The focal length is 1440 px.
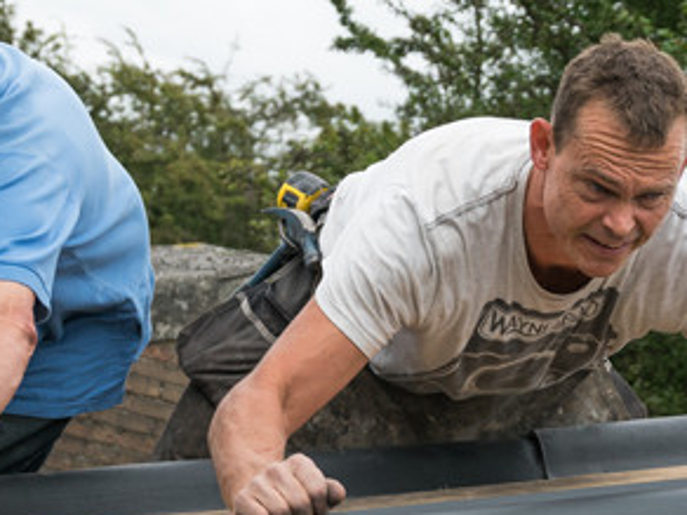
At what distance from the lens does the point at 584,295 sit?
10.1 ft

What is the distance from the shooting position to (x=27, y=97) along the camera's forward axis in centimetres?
300

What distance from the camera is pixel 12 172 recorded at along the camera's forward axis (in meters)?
2.84

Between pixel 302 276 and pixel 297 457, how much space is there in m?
0.94

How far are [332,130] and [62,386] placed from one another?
6.35 m

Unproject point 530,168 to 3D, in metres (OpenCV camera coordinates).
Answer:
(0.39, -0.18, 3.00)

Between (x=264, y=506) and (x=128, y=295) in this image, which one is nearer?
(x=264, y=506)

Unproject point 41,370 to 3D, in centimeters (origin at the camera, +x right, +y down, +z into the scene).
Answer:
(-71, 27, 337)

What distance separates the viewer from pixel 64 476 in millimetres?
2851

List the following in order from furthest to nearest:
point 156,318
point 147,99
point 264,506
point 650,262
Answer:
point 147,99
point 156,318
point 650,262
point 264,506

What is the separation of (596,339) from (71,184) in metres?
1.22

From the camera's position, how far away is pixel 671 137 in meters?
2.79

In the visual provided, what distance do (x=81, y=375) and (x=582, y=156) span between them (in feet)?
4.36

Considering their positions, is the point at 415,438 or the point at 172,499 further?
the point at 415,438

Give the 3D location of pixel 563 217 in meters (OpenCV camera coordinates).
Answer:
(0.43, -0.08, 2.86)

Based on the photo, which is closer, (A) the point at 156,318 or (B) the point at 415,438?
(B) the point at 415,438

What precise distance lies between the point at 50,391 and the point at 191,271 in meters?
3.68

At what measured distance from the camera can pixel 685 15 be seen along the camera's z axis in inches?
330

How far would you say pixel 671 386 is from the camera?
8104mm

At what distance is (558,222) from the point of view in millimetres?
2872

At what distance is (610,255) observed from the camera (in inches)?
113

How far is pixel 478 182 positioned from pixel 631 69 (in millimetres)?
384

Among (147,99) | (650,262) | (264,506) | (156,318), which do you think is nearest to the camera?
(264,506)
